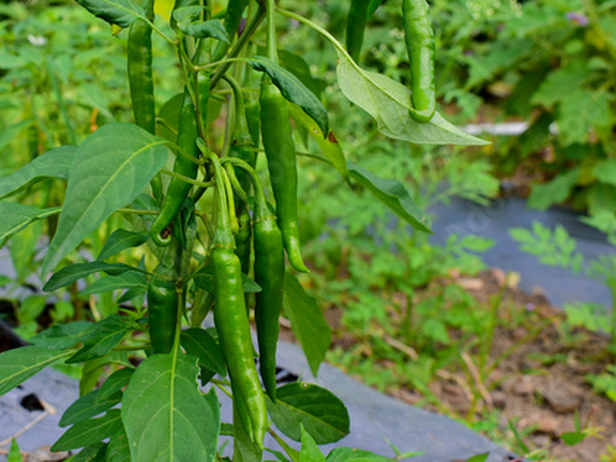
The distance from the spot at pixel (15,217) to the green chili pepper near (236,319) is 12 cm.
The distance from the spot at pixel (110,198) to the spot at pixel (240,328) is 10 cm.
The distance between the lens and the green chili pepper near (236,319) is 42 cm.
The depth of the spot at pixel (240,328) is 42 cm.
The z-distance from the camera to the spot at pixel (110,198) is 36 cm.
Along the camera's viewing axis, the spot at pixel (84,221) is 36 cm out.
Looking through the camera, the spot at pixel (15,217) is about 44 cm away.
